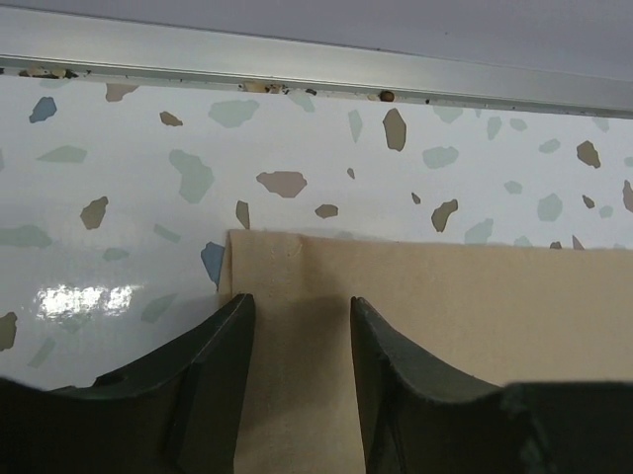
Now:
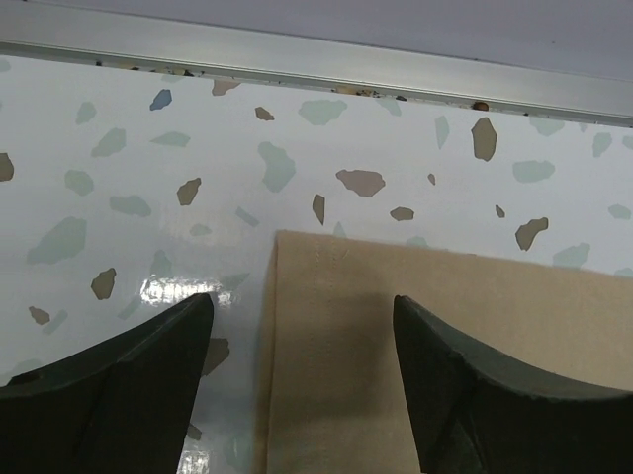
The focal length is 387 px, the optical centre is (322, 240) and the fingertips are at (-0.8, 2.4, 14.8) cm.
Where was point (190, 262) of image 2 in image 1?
[107, 291]
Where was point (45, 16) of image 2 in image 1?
out of view
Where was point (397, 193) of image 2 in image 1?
[319, 190]
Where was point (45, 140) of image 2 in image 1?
out of view
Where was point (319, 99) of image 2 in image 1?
[230, 99]
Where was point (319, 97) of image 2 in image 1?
[229, 97]
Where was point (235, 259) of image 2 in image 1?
[160, 280]
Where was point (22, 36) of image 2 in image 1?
out of view
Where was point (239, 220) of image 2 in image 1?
[158, 238]
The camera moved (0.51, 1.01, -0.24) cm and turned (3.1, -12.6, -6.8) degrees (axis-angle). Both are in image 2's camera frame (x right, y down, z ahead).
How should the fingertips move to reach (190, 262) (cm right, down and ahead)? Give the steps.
Same point in image 1: (107, 291)
Lens distortion: small
With the camera's turn undone = (107, 291) rotated by (-3.1, 12.6, 6.8) degrees = (201, 288)
Shift in y = 288 - 262 = 26 px
Pixels from centre = 288 - 240 = 48 px
Depth = (focal length * move down - pixels from centre * move ahead) / shift = (387 * 1.01 - 48 * (-0.24)) / 26 = (390.87 - (-11.52)) / 26 = 402.39 / 26 = 15.5 cm
Right of the camera = (x - centre x) * depth / focal length = (190 - 322) * 15.5 / 387 = -5.3 cm
Down from the camera = (y - centre y) * depth / focal length = (262 - 240) * 15.5 / 387 = 0.9 cm
Offset = (right, down, depth) - fingertips = (-5.3, 0.9, 15.5) - (-0.8, 2.4, 14.8) = (-4.5, -1.5, 0.7) cm
Is that point where the fingertips would close? no
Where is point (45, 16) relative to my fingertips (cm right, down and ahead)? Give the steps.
Same point in image 1: out of view, so can't triangulate
Depth by eye ~ 17.4 cm
Right of the camera ~ -12.7 cm
Down from the camera ~ -10.2 cm
Offset = (right, down, depth) - fingertips = (-12.7, -10.2, 17.4) - (-0.8, 2.4, 14.8) = (-11.9, -12.6, 2.6) cm
Is that point where the fingertips would close? no
